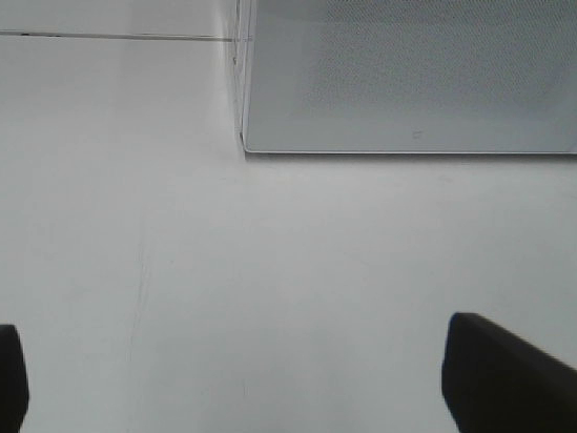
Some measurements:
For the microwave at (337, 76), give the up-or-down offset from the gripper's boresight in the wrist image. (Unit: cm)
up by 3.3

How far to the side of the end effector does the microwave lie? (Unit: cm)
right by 9.7

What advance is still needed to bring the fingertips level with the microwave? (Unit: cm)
40.6

